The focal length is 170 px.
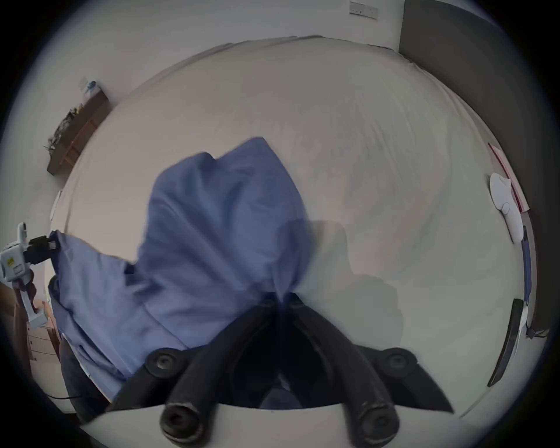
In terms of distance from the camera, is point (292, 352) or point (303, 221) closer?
point (292, 352)

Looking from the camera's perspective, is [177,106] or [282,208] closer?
[282,208]

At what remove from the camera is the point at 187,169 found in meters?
0.155

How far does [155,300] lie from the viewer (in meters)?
0.118

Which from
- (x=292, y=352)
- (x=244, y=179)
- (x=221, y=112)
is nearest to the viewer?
(x=292, y=352)

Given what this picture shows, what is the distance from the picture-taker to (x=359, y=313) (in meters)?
0.106

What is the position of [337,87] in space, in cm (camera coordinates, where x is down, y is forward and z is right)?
(-24.2, 21.5, 10.2)

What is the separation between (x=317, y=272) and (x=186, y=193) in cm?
14.3

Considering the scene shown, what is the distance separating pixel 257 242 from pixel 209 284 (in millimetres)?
54

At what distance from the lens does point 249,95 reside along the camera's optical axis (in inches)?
8.76

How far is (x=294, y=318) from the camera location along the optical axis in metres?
0.079

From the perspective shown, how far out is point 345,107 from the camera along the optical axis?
0.620ft

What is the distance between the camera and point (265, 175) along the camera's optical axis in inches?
5.73

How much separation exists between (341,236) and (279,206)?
0.056 metres

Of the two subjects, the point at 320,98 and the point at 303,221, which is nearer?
the point at 303,221

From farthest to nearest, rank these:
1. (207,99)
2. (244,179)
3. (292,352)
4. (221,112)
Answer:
(207,99) → (221,112) → (244,179) → (292,352)

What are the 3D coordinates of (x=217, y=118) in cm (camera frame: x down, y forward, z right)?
(-16.0, 20.6, -9.5)

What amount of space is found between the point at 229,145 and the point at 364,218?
16.8 centimetres

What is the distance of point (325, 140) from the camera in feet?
0.545

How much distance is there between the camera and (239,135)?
0.600 ft

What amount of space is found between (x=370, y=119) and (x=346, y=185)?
13.0 centimetres

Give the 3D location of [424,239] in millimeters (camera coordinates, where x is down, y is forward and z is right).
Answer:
(14, 118, 137)

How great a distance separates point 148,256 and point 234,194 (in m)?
0.112
